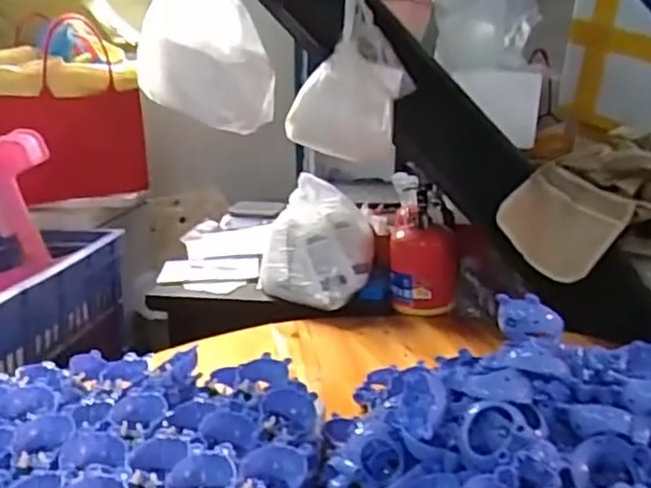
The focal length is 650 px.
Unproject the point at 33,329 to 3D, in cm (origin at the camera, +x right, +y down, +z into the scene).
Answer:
(-54.5, 15.9, 120.1)

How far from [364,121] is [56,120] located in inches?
39.35

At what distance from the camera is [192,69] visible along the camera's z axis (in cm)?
118.0

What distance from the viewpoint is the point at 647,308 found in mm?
1165

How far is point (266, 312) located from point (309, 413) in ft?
2.006

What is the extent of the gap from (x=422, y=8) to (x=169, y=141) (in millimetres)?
1344

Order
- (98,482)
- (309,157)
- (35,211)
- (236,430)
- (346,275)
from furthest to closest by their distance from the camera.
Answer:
(309,157)
(35,211)
(346,275)
(236,430)
(98,482)

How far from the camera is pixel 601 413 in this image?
21.55 inches

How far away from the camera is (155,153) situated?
2.480 metres

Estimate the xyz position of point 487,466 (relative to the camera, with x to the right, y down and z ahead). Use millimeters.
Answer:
(133, 183, 534)

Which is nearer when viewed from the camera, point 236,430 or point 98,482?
point 98,482

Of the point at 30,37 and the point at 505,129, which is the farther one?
the point at 30,37

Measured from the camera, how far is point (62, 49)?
5.861 feet

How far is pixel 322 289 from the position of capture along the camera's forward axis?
1.271 meters

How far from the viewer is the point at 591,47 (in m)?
1.653

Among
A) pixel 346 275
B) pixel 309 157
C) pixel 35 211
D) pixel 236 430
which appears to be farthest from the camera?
pixel 309 157

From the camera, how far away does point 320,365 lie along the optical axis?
1.058 meters

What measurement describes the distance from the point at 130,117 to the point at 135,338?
2.477 ft

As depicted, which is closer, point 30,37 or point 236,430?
point 236,430

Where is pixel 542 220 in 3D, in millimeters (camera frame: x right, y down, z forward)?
(398, -43, 1188)

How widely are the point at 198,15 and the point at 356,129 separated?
14.97 inches

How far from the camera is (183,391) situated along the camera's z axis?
0.776 m

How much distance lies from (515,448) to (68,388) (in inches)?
20.79
